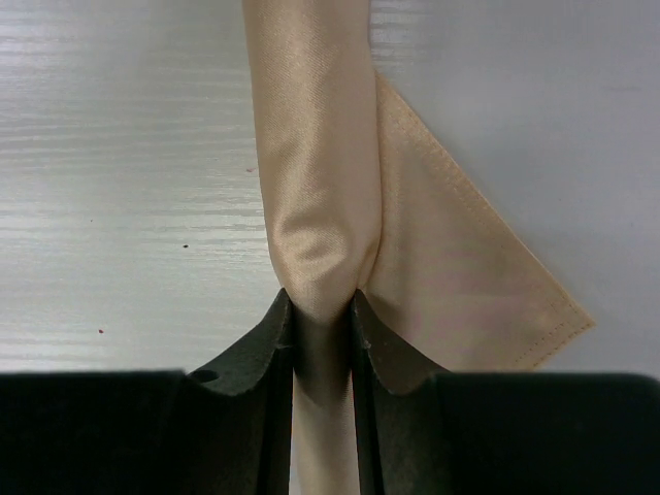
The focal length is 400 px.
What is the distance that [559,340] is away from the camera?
147mm

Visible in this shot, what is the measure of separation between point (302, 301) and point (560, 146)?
0.099m

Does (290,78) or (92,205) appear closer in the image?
(290,78)

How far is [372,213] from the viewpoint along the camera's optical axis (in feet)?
0.435

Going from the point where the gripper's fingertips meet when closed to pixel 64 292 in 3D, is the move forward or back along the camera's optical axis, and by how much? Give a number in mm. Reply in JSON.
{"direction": "forward", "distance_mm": 20}

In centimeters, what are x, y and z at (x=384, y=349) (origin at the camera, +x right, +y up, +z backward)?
(1.3, -2.4, -9.5)

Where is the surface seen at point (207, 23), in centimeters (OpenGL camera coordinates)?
(-4.2, 7.8, -13.8)

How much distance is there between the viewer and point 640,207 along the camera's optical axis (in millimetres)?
134

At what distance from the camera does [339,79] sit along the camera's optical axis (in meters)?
0.122

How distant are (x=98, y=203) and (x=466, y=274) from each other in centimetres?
14.4

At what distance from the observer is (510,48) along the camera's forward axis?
0.128m

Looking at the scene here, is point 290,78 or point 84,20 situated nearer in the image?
point 290,78

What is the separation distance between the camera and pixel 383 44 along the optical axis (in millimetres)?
133

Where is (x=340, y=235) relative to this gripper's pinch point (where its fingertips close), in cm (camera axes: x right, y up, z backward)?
(0.6, 2.5, 2.3)

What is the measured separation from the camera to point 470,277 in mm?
144

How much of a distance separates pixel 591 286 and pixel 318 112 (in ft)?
0.368

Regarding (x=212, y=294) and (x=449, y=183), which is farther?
(x=212, y=294)

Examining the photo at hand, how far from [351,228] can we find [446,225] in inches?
1.43

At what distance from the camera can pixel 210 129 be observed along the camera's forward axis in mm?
146

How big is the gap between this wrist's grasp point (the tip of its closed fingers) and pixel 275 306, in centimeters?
2.2

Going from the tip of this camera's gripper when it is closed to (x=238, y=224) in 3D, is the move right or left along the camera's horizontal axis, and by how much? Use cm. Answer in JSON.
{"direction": "left", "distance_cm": 3.2}

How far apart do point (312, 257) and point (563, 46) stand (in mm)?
104

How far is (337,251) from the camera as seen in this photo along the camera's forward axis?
0.127 metres

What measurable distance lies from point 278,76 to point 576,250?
116 mm

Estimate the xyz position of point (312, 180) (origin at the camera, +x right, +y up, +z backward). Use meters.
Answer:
(-0.005, 0.021, -0.124)
